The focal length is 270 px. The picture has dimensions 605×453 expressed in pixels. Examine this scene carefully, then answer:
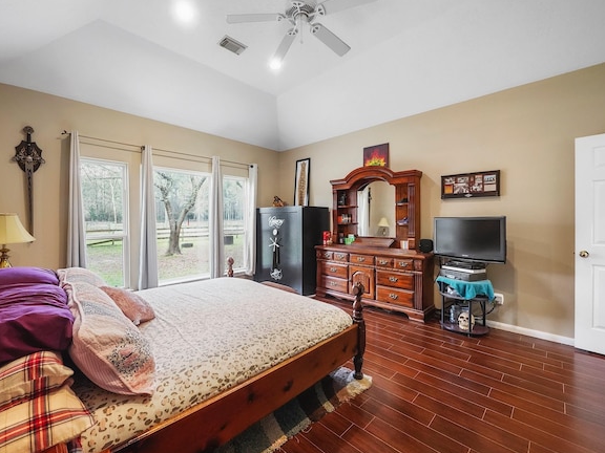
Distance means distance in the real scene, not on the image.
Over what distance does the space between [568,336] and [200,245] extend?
4852 millimetres

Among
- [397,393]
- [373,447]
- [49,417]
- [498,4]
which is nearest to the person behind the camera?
[49,417]

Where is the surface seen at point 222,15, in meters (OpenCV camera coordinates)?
(-0.79, -2.05, 2.61)

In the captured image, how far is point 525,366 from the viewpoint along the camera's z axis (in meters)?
2.48

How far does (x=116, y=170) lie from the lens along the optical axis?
141 inches

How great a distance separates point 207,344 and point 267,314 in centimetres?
54

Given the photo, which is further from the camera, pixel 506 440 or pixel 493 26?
pixel 493 26

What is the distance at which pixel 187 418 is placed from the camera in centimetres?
115

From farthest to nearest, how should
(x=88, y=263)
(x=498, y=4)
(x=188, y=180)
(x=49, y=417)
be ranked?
(x=188, y=180) → (x=88, y=263) → (x=498, y=4) → (x=49, y=417)

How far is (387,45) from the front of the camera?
125 inches

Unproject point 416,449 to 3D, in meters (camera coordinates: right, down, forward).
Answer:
(0.65, 1.29, 1.58)

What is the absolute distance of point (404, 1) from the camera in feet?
8.30

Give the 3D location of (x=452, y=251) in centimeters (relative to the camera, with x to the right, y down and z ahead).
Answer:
(178, 30, 331)

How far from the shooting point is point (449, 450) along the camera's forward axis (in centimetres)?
157

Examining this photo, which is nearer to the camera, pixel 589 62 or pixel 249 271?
pixel 589 62

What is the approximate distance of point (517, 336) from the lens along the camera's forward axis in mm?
3106

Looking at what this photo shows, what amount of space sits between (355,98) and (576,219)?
288cm

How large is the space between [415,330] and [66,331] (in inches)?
127

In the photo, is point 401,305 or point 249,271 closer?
point 401,305

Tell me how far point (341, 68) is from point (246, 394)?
150 inches

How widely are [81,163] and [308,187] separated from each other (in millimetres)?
3444

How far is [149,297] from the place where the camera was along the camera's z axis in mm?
2367

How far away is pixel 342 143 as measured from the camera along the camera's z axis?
15.3 ft
